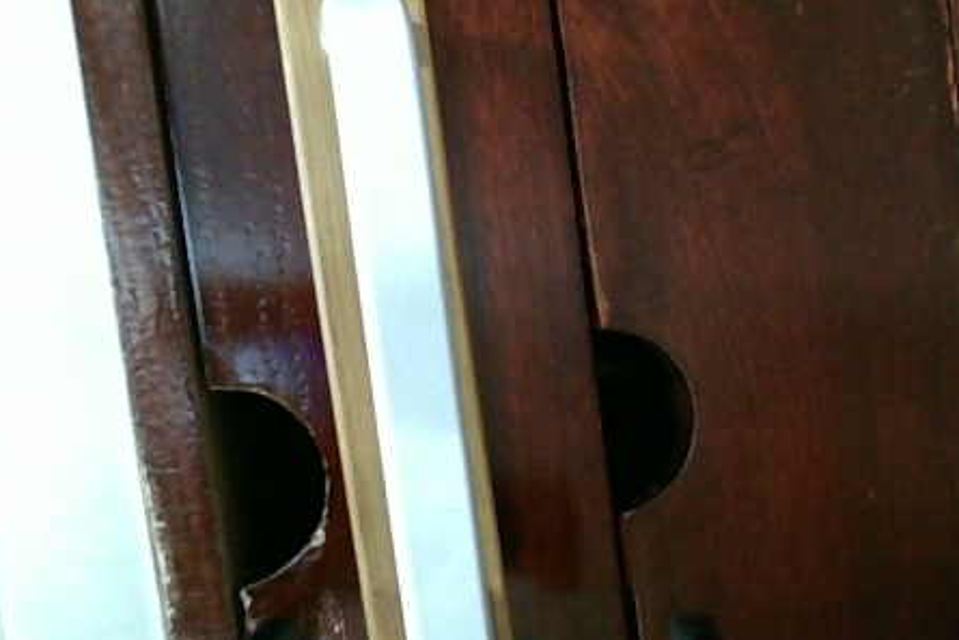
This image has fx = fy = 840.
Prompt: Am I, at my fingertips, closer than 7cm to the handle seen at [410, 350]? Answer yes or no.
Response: Yes

